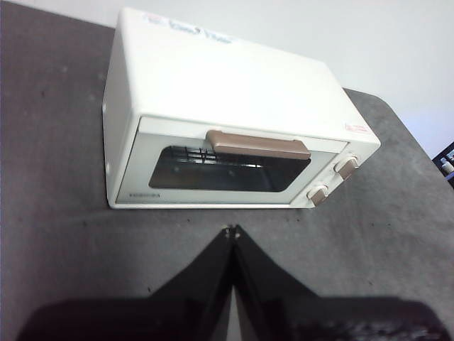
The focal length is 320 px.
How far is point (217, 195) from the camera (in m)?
0.482
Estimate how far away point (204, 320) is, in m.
0.073
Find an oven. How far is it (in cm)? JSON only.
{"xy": [227, 121], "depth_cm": 35.9}
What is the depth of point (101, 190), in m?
0.470
